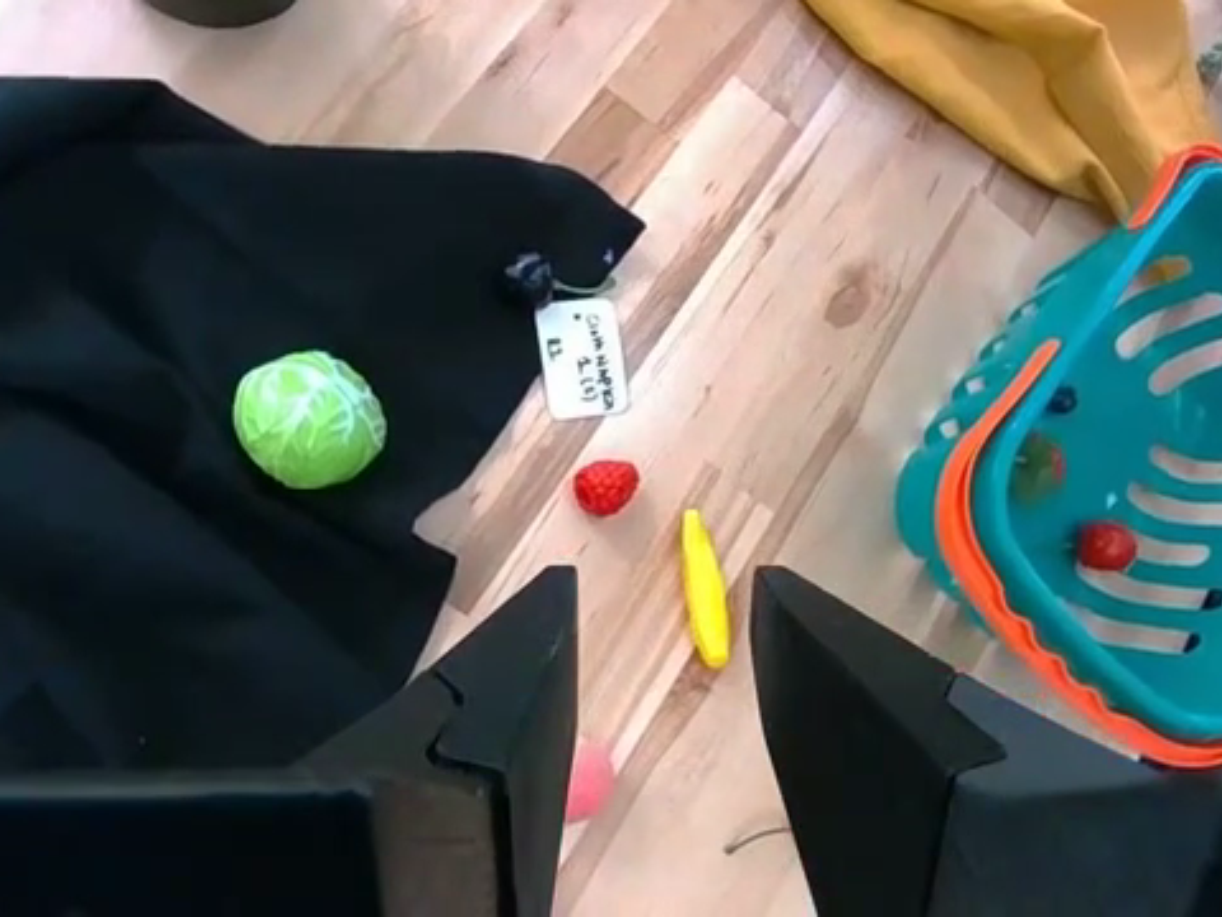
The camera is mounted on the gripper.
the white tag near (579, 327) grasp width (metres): 0.035
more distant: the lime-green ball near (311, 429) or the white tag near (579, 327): white tag
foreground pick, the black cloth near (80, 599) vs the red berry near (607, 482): black cloth
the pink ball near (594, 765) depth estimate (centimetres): 32.2
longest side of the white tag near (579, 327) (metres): 0.050
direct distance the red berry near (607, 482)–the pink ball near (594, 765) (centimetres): 11.1
